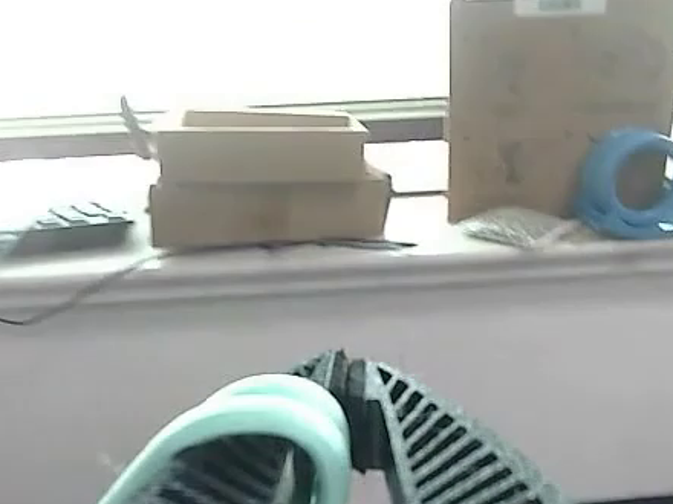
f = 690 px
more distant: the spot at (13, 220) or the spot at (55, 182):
the spot at (55, 182)
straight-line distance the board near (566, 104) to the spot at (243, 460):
0.509 m
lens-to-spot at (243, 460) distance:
0.107 m
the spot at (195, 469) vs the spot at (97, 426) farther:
the spot at (97, 426)
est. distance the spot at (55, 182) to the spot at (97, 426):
0.261 m
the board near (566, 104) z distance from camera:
0.548 m
